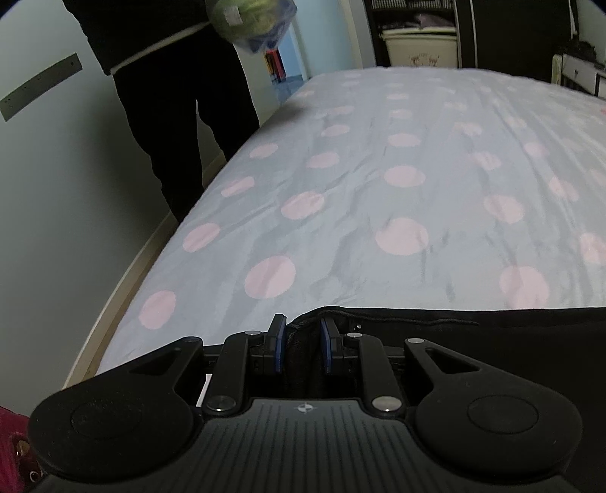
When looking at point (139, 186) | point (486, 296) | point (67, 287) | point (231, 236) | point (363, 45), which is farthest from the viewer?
point (363, 45)

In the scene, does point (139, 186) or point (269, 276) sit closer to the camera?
point (269, 276)

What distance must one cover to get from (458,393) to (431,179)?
1.413 ft

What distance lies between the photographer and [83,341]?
849mm

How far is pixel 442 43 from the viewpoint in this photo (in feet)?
4.417

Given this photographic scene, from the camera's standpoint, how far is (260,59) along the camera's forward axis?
1569 mm

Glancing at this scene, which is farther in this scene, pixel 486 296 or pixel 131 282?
pixel 131 282

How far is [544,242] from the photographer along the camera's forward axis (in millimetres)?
293

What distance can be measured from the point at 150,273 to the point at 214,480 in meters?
0.468

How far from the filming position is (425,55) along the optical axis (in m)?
1.465

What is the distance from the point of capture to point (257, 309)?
13.41 inches

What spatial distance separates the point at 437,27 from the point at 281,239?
1.975 metres

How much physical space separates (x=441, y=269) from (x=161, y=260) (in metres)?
0.431

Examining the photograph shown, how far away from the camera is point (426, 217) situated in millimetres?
372

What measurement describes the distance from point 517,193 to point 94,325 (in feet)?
4.527

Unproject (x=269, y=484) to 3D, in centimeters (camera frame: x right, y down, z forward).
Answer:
(-0.6, 4.0, 3.9)

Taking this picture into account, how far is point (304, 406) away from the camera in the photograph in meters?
0.062

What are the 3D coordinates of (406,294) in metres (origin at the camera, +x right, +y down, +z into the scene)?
(0.113, 0.043, 0.305)

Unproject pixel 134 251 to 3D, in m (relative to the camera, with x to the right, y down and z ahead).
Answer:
(-0.755, -0.019, 1.109)

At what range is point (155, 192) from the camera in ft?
3.859

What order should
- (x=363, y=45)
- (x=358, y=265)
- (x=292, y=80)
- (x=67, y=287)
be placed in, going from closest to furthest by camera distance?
(x=358, y=265)
(x=67, y=287)
(x=363, y=45)
(x=292, y=80)

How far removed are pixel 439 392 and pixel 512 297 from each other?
286mm

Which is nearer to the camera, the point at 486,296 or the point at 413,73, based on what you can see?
the point at 486,296
